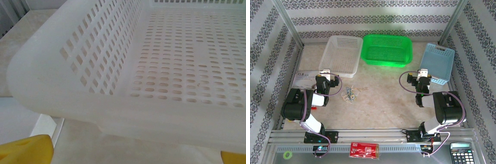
Question: Need the left-right offset of the white basket at <130, 112> wrt the fingertips. Use a full sentence.
Answer: The lateral shift required before the jaws line up with the white basket at <130, 112> is 3 mm to the left.

